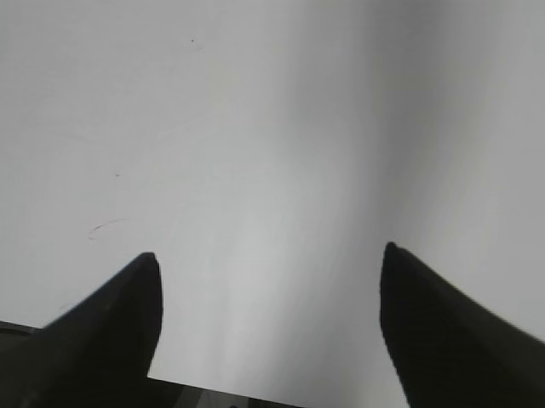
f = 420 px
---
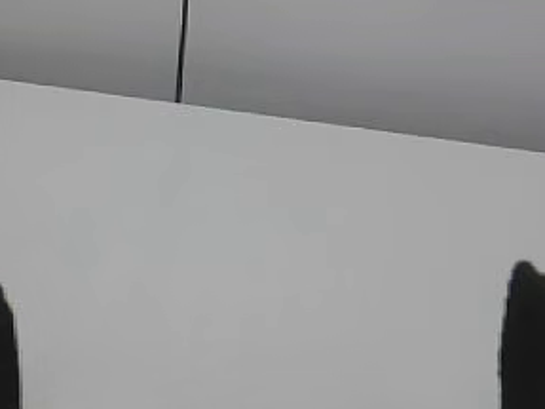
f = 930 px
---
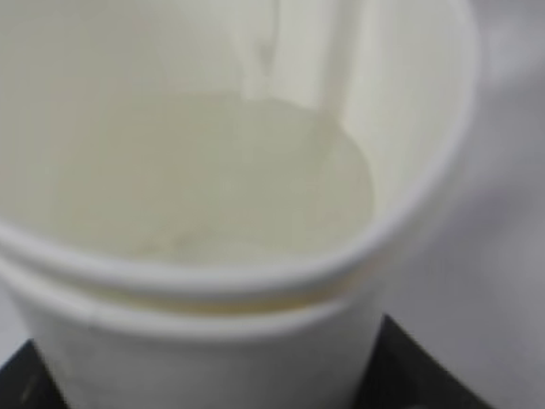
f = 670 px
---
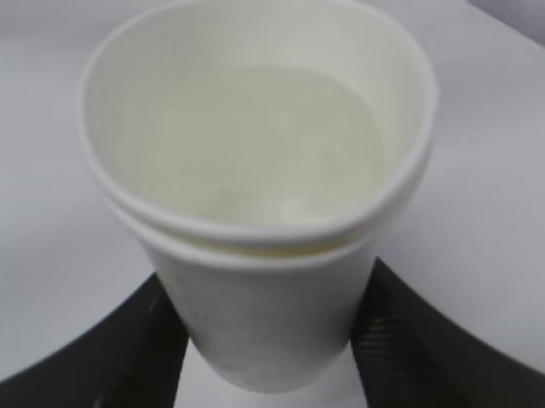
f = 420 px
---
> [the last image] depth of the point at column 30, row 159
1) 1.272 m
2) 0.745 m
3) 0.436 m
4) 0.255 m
4) 0.255 m
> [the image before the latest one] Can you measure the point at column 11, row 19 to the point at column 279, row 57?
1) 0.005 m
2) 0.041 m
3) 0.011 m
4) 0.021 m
2) 0.041 m
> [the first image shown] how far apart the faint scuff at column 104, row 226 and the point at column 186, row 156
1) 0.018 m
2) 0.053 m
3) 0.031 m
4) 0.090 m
4) 0.090 m
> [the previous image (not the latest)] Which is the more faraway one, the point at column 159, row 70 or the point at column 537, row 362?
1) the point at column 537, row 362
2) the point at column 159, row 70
1) the point at column 537, row 362
